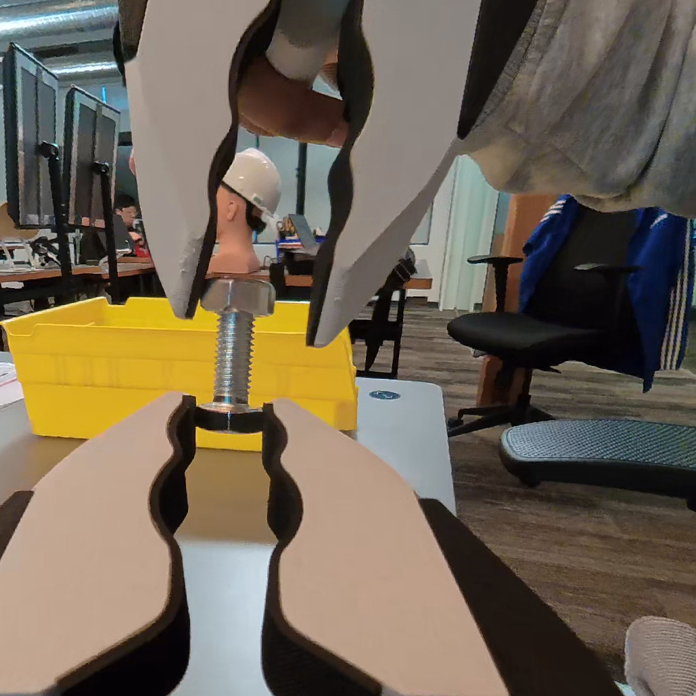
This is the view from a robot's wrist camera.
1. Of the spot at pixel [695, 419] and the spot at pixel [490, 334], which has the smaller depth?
The spot at pixel [490, 334]
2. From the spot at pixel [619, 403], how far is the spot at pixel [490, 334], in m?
1.54 m
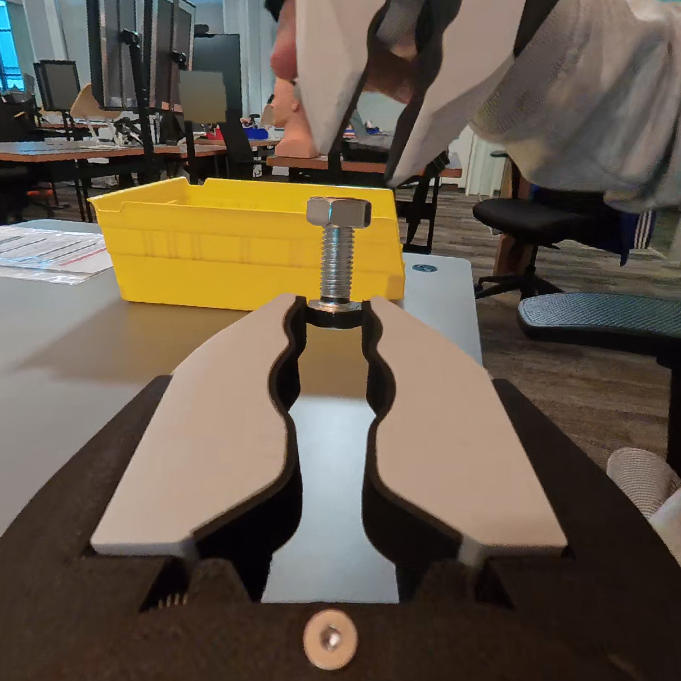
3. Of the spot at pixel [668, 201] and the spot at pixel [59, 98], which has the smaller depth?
The spot at pixel [668, 201]
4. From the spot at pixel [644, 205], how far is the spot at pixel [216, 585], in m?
0.37 m
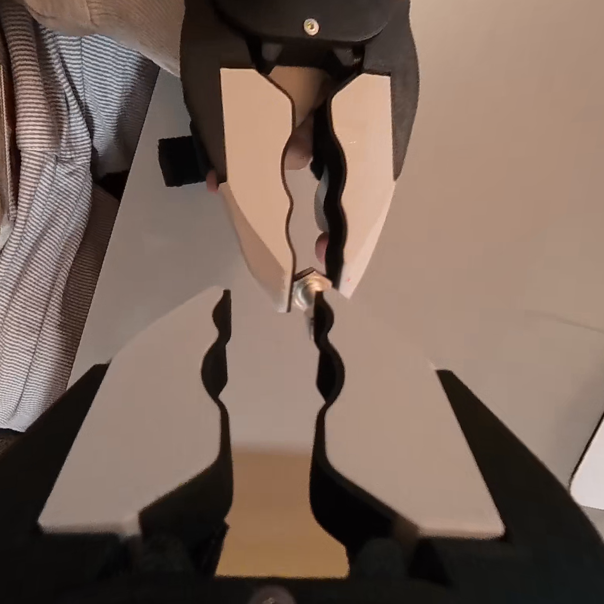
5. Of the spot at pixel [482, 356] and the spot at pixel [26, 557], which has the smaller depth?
The spot at pixel [26, 557]
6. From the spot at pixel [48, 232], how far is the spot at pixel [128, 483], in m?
0.32 m
